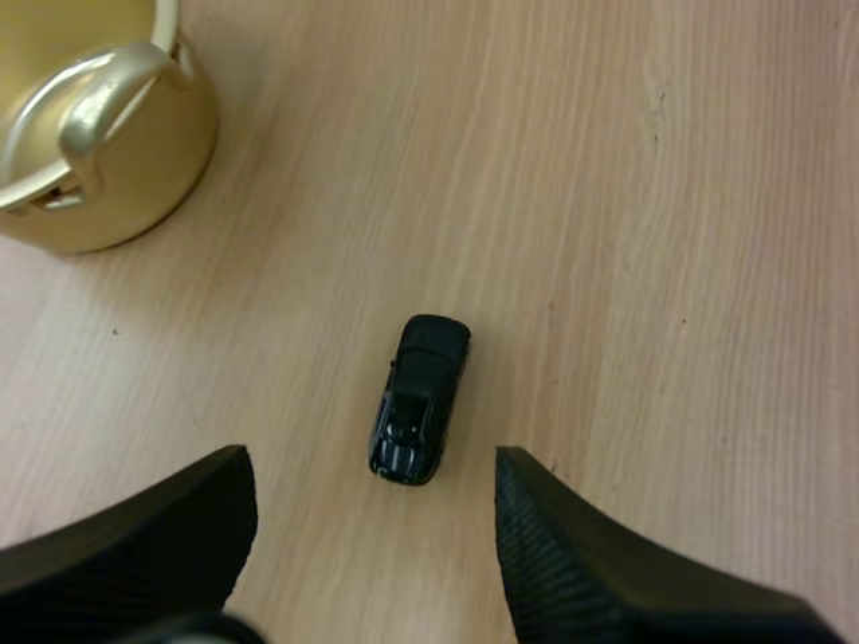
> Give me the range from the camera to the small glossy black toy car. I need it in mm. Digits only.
194
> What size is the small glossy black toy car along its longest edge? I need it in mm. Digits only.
66
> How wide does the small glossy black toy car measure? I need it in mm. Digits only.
27
